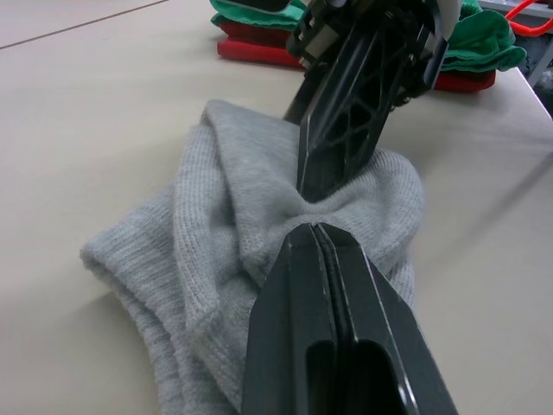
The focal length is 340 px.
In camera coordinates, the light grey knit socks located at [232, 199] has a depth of 99 mm.
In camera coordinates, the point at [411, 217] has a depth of 106 mm.
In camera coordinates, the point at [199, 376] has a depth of 73 mm.
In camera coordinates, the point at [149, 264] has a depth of 90 mm.
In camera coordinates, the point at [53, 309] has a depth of 95 mm.
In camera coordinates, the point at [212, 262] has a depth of 85 mm.
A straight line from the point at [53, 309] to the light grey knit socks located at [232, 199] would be 60 mm long.
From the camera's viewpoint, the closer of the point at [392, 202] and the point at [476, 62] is the point at [392, 202].
